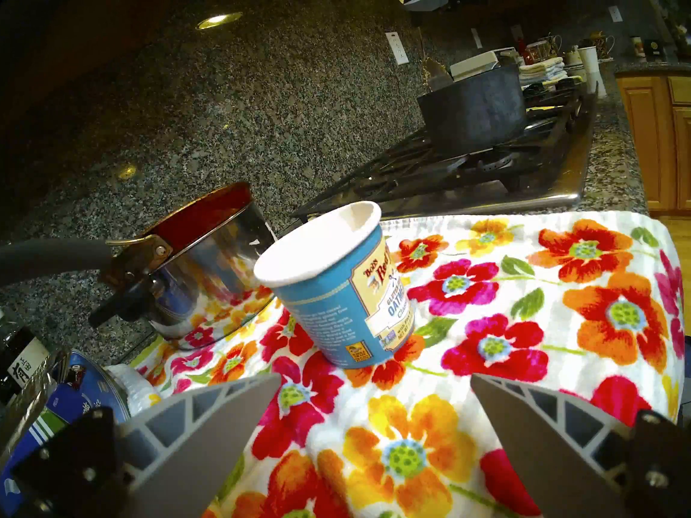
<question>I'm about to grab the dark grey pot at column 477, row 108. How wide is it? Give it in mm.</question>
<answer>95</answer>
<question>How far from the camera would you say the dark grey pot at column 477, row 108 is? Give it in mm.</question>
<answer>348</answer>
